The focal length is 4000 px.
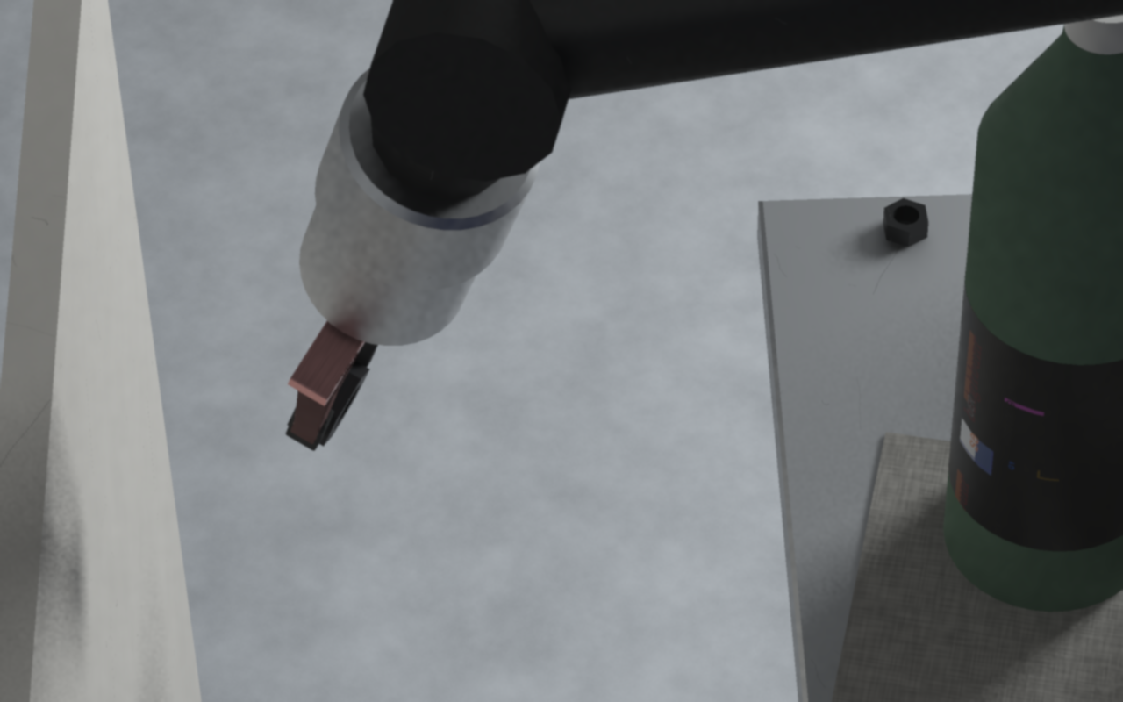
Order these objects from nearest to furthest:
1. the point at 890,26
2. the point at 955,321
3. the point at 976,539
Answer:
1. the point at 890,26
2. the point at 976,539
3. the point at 955,321

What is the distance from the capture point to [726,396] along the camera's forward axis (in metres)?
2.98

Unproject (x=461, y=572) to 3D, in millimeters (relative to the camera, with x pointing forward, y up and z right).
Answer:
(2866, -159, -72)

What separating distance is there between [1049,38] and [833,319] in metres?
1.47

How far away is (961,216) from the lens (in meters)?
1.85

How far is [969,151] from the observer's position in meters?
3.15

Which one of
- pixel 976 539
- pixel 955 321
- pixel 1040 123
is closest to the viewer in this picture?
pixel 1040 123

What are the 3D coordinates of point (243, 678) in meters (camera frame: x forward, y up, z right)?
(2.805, -0.230, -0.223)

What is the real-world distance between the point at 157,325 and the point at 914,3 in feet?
5.91

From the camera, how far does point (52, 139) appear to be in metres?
1.61

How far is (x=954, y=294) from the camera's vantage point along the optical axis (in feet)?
5.95

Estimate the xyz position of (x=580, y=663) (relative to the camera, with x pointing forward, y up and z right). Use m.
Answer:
(2.809, -0.220, 0.013)

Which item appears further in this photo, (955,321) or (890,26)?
(955,321)

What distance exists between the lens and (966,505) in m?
1.67

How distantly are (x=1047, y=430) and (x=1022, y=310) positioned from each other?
0.07 meters

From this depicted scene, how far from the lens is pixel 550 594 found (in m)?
2.85

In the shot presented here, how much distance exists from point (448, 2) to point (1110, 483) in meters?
0.45

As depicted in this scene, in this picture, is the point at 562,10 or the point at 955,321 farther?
the point at 955,321

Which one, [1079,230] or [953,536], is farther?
[953,536]

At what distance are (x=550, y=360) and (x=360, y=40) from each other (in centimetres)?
38.5

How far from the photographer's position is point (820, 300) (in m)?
1.81

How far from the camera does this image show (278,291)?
3.06 meters

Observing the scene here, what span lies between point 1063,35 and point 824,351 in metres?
0.32
